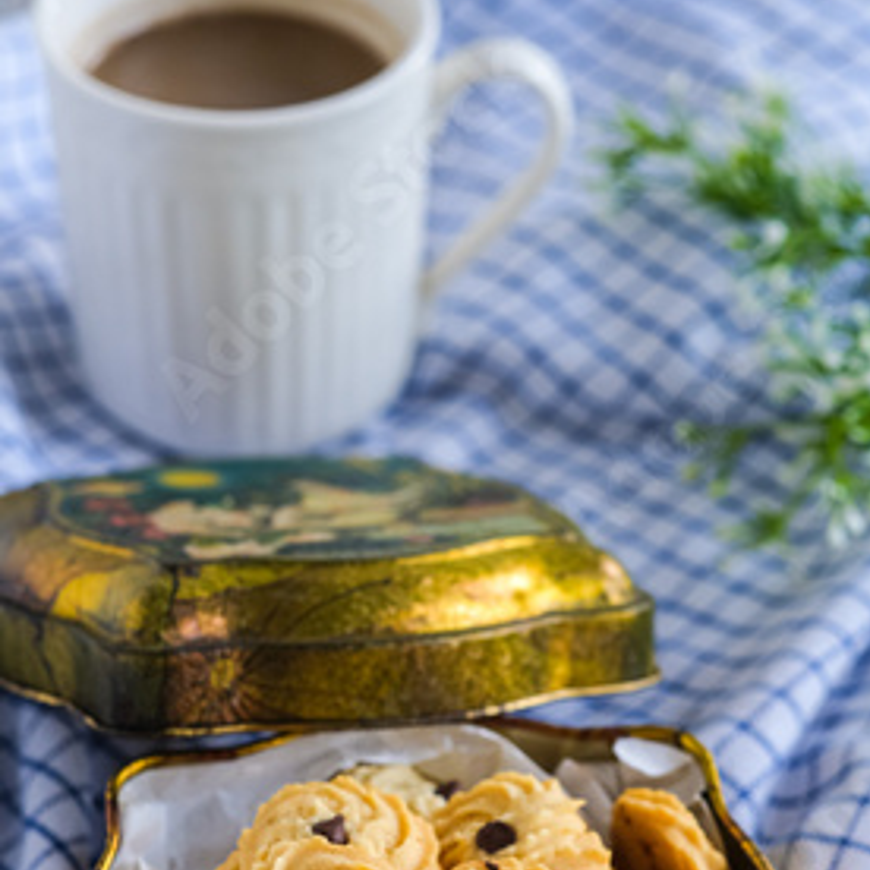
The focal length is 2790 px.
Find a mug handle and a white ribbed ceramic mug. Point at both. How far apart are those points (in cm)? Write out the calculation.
Mug handle: at (543, 159), depth: about 63.4 cm
White ribbed ceramic mug: at (256, 200), depth: about 58.0 cm
Difference in the image plane: about 6.3 cm
Depth difference = 63.4 - 58.0 = 5.4 cm
Total distance = sqrt(difference in the image plane^2 + depth difference^2) = sqrt(6.3^2 + 5.4^2) = 8.3 cm
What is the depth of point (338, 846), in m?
0.464
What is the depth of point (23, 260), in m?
0.666
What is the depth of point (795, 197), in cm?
64.9
